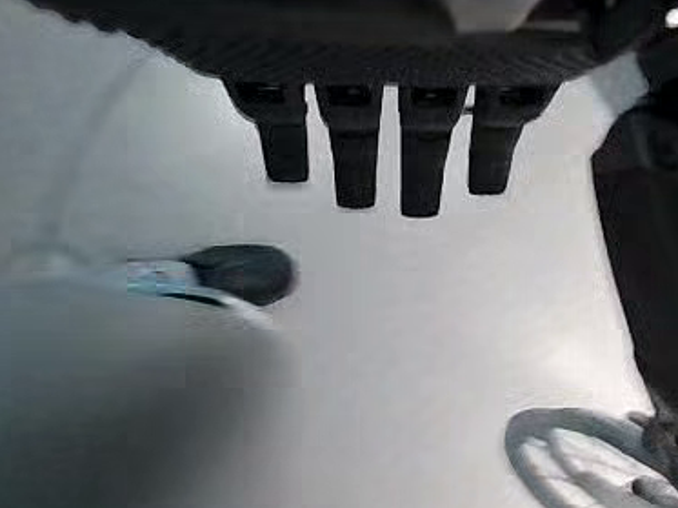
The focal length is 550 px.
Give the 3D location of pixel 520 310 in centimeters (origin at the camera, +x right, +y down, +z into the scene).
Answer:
(22.7, 7.0, 66.7)

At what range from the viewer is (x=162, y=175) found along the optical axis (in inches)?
22.59

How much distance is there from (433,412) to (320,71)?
2.029 feet

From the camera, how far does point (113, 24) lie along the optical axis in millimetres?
72

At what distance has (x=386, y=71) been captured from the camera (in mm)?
74

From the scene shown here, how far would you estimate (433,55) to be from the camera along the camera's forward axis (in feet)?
0.228

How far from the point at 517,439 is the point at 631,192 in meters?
0.562

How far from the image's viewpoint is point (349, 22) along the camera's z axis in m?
0.062

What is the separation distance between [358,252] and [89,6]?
0.555m

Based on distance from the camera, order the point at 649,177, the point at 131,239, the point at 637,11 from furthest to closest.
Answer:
the point at 131,239 → the point at 649,177 → the point at 637,11

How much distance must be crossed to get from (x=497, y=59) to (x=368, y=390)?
580mm

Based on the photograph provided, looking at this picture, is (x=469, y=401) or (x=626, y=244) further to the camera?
(x=469, y=401)

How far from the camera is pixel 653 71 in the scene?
68mm

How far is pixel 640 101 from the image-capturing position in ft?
0.258

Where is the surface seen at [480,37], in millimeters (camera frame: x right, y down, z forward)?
(17, -26, 66)

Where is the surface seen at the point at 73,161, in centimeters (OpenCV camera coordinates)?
(-25.4, -8.9, 55.9)

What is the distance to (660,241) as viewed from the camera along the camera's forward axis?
0.294 feet

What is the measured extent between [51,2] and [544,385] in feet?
2.320

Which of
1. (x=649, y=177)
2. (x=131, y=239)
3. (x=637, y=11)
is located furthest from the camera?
(x=131, y=239)

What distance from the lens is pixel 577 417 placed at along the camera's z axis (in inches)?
21.79

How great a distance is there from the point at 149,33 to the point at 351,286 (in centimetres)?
55.2

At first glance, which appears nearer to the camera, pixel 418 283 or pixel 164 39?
pixel 164 39

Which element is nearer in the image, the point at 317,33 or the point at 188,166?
the point at 317,33
